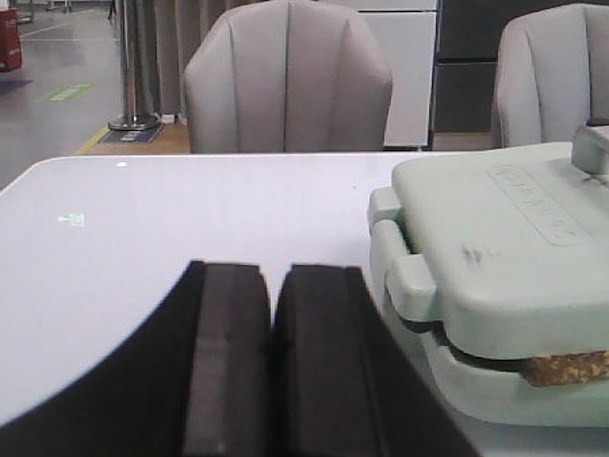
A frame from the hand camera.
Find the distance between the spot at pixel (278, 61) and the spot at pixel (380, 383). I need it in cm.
157.9 centimetres
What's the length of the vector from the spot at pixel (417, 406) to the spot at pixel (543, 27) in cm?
141.2 centimetres
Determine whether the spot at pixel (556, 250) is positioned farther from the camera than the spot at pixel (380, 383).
yes
